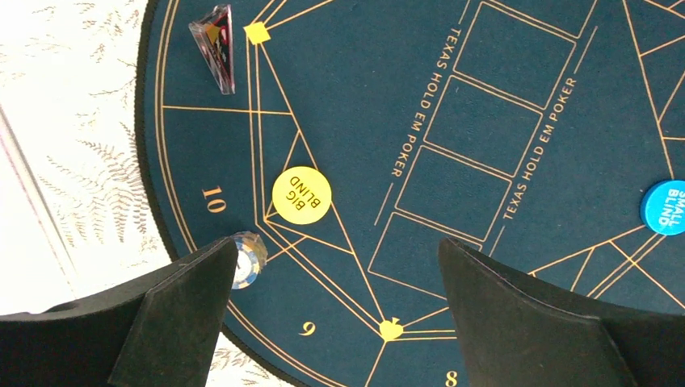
What's the length of the vector from the blue disc seen at column 663, row 205 to the mat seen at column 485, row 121? In millimetres, please. Leave out the unit.
179
is the yellow disc seen at column 301, row 194 thinner than 75 mm across
True or false?
true
